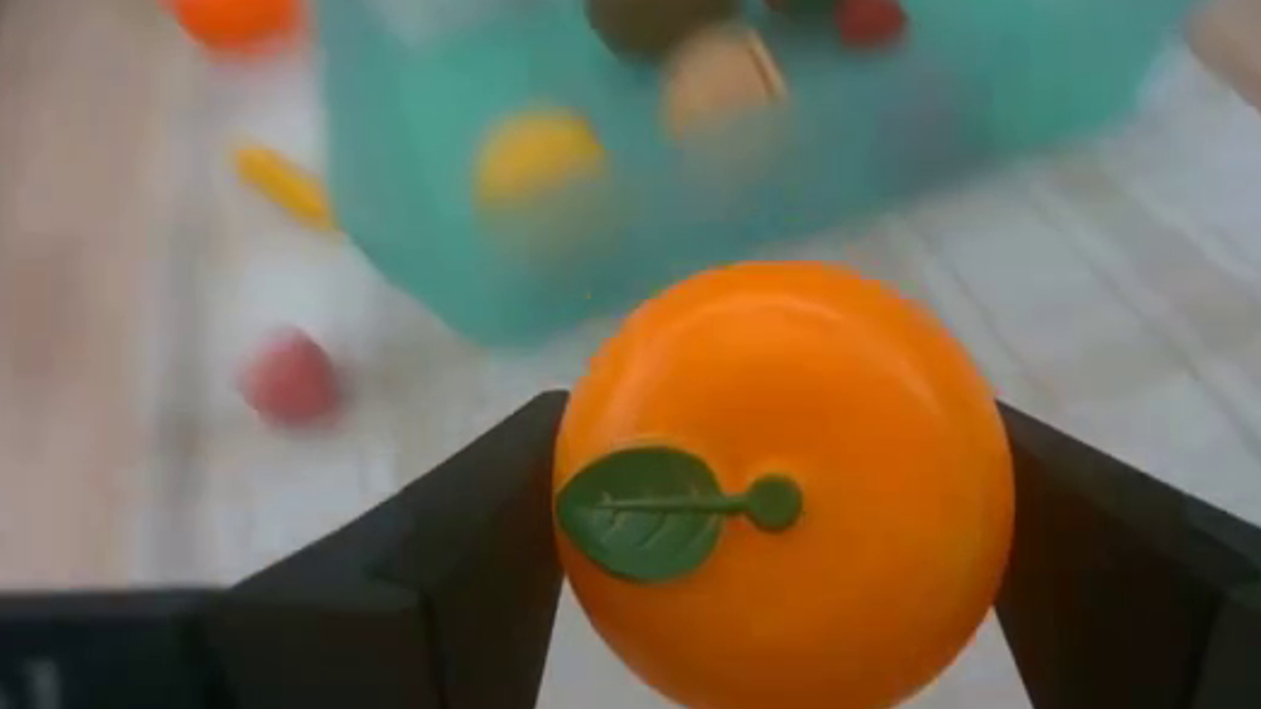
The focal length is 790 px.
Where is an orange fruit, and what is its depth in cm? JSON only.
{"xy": [784, 476], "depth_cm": 7.2}
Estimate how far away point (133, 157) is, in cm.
31.9
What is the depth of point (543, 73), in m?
0.311
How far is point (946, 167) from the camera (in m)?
0.247
